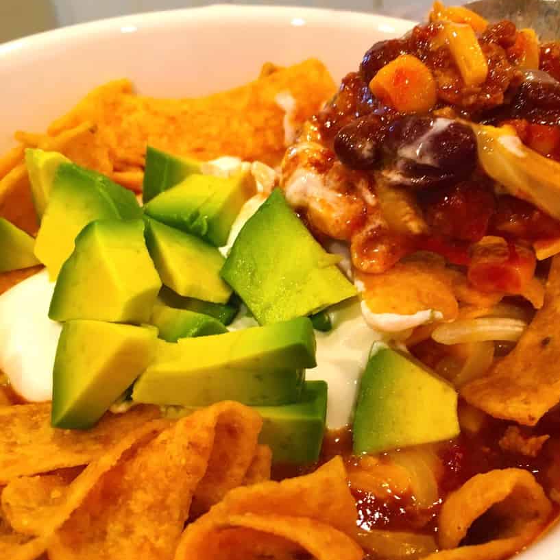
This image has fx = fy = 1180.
Who's farther from the camera here, the black bean at column 548, row 101 or the fritos corn chip at column 203, row 117? Format: JSON
Answer:
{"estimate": "fritos corn chip"}
So how far away from us is the avocado chunk at column 231, row 368 in this picture? Give it in mm. Format: JSON
Answer:
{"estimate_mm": 161}
Figure out the length of the fritos corn chip at column 203, row 117. Give it in mm. Format: JSON
Answer:
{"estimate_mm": 53}
What's the span of the avocado chunk at column 231, row 368 along its longest direction? Give it in mm. Format: JSON
Answer:
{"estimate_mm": 25}
